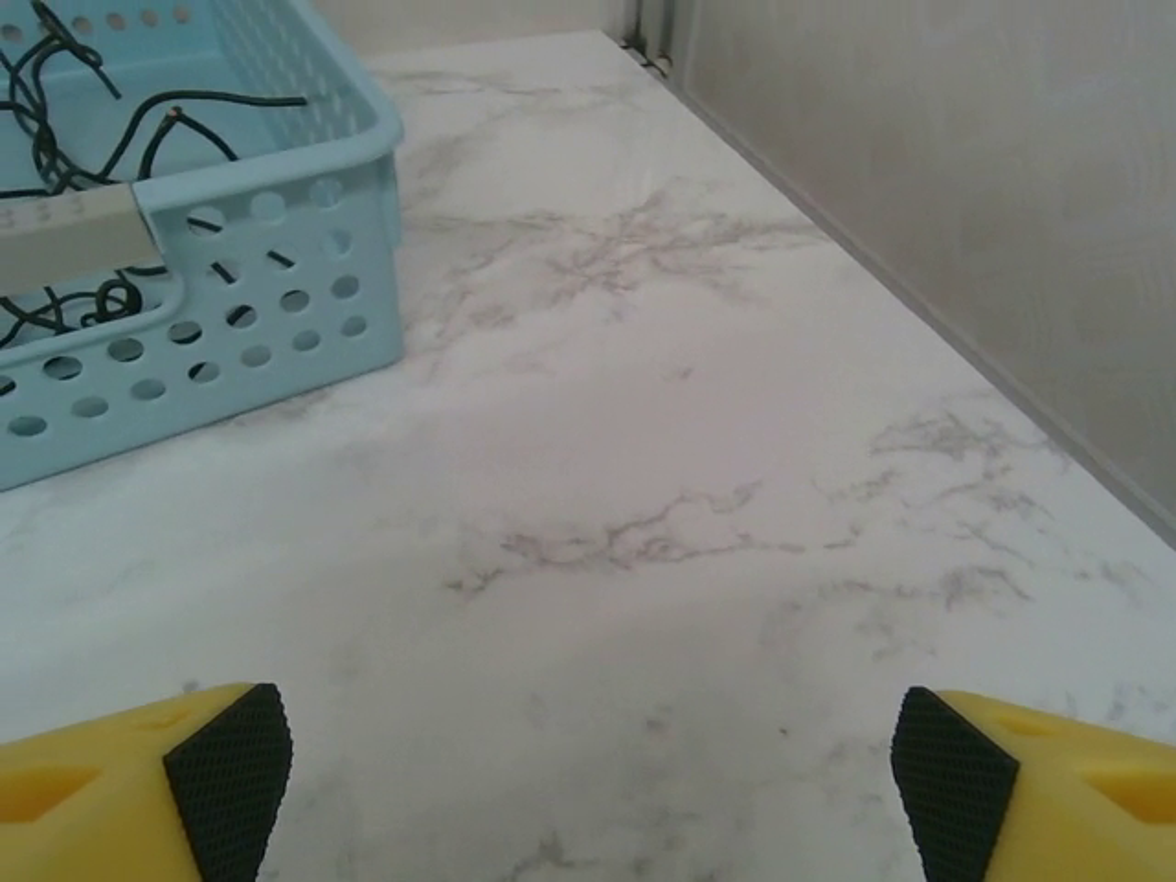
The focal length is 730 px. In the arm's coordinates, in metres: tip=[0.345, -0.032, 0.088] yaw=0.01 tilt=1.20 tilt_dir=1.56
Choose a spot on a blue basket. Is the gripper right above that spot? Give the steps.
Blue basket: at (239, 315)
Where the gripper would land: (574, 868)
Error right in the image ≈ -0.097 m
Error up in the image ≈ 0.124 m
Image right, in the arm's axes = (cos(yaw), sin(yaw)) = (cos(0.01), sin(0.01)) = (1.000, 0.010)
Image up, in the arm's axes = (-sin(yaw), cos(yaw)) = (-0.010, 1.000)
Move = error right × image right + error up × image up = -0.097 × (1.000, 0.010) + 0.124 × (-0.010, 1.000) = (-0.098, 0.123) m
Goal = tip + move = (0.345, -0.032) + (-0.098, 0.123) = (0.247, 0.091) m
Length of the move = √((-0.098)² + 0.123²) = 0.157 m
Lined up (within 0.02 m)? 0.157 ≥ 0.02, so no
